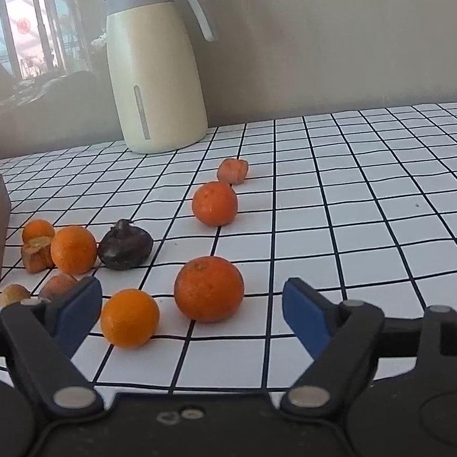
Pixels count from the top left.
I'm curious how wide the dark wrinkled fruit is. Report lengths in cm. A rough figure will do. Answer: Around 4 cm
Between the dark wrinkled fruit at (127, 243) and the cream thermos jug at (151, 55), what's the distance (cm)? A rough figure will do. Answer: Around 32 cm
how wide is the orange at (207, 286), more than 9.3 cm? Write 1 for yes and 0 for no. Answer: 0
